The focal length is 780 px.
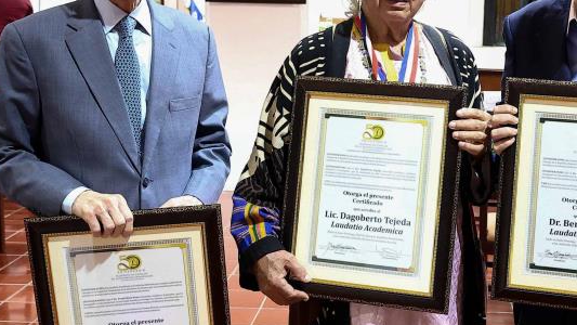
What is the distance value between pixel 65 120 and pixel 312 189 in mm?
585

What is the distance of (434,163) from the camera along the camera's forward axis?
1605 millimetres

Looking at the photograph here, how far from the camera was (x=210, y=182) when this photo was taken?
1905 mm

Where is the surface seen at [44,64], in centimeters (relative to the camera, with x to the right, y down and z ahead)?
(-55, -22, 178)

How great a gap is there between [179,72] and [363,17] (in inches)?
17.8

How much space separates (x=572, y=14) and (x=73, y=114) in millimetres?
1177

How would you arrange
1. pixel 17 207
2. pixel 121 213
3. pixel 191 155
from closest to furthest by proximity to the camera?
pixel 121 213 < pixel 191 155 < pixel 17 207

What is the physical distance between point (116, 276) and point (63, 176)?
269 millimetres

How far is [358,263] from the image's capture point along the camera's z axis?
164 centimetres

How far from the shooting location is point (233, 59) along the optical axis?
633 cm

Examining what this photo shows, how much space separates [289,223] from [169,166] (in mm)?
355

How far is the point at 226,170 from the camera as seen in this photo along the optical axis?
1991 millimetres

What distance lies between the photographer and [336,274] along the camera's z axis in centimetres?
165

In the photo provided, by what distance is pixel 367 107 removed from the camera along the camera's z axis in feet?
5.32

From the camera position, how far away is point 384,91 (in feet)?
5.28

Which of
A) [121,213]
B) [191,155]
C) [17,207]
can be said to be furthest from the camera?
[17,207]

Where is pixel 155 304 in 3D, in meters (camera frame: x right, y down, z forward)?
(-0.28, 0.30, 1.65)

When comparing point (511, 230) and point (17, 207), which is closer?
point (511, 230)

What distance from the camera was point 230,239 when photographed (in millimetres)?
5355

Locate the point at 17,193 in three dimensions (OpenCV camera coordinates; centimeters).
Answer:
(-59, 7, 173)

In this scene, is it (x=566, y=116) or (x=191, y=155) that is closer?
(x=566, y=116)

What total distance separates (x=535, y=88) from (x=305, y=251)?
1.96 feet
